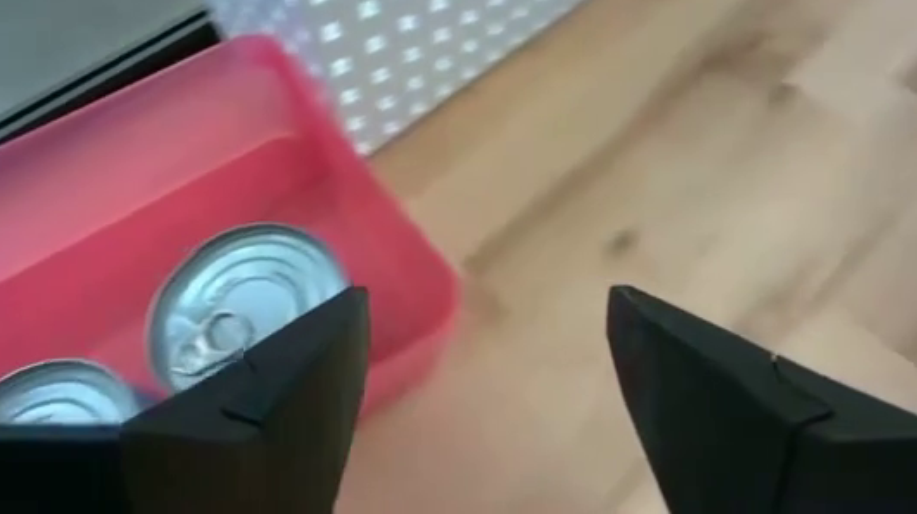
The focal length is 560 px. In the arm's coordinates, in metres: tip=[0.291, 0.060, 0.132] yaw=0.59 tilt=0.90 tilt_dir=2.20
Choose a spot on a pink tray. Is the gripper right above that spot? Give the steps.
Pink tray: at (40, 240)
Going straight down, the gripper lands at: (483, 438)
Offset right in the image ≈ -0.228 m
Offset up in the image ≈ 0.098 m
Image right, in the arm's axes = (cos(yaw), sin(yaw)) = (cos(0.59), sin(0.59)) = (0.831, 0.556)
Image up, in the arm's axes = (-sin(yaw), cos(yaw)) = (-0.556, 0.831)
Move = offset right × image right + offset up × image up = -0.228 × (0.831, 0.556) + 0.098 × (-0.556, 0.831) = (-0.244, -0.045) m
Goal = tip + move = (0.291, 0.060) + (-0.244, -0.045) = (0.047, 0.015) m
Length of the move = √((-0.244)² + (-0.045)²) = 0.248 m
Lined up (within 0.02 m)? 0.248 ≥ 0.02, so no
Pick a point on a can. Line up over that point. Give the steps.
Can: at (261, 273)
Going straight down, the gripper lands at: (483, 438)
Offset right in the image ≈ -0.096 m
Offset up in the image ≈ 0.064 m
Image right, in the arm's axes = (cos(yaw), sin(yaw)) = (cos(0.59), sin(0.59)) = (0.831, 0.556)
Image up, in the arm's axes = (-sin(yaw), cos(yaw)) = (-0.556, 0.831)
Move = offset right × image right + offset up × image up = -0.096 × (0.831, 0.556) + 0.064 × (-0.556, 0.831) = (-0.115, 0.000) m
Goal = tip + move = (0.291, 0.060) + (-0.115, 0.000) = (0.176, 0.060) m
Length of the move = √((-0.115)² + 0.000²) = 0.115 m
Lined up before the move (within 0.02 m)? 0.115 ≥ 0.02, so no
